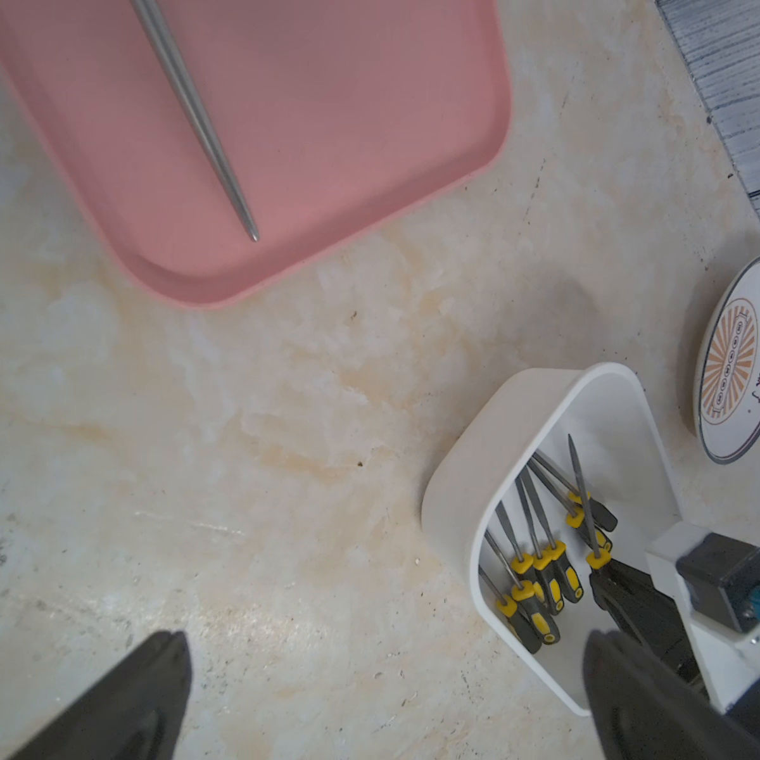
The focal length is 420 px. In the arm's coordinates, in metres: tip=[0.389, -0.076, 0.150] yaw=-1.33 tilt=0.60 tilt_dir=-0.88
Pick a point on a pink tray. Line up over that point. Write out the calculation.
Pink tray: at (357, 96)
Going straight down, the gripper lands at: (224, 453)
Gap right in the picture ≈ 0.073 m
Gap up in the picture ≈ 0.157 m
Picture right, in the arm's axes = (cos(yaw), sin(yaw)) = (cos(-1.33), sin(-1.33)) = (0.238, -0.971)
Picture up, in the arm's axes = (-sin(yaw), cos(yaw)) = (0.971, 0.238)
Move = gap right × picture right + gap up × picture up = 0.073 × (0.238, -0.971) + 0.157 × (0.971, 0.238) = (0.170, -0.034) m
Target = tip + move = (0.389, -0.076) + (0.170, -0.034) = (0.559, -0.110) m
Length of the move = √(0.170² + (-0.034)²) = 0.173 m
Already lined up (within 0.02 m)? 0.173 ≥ 0.02, so no
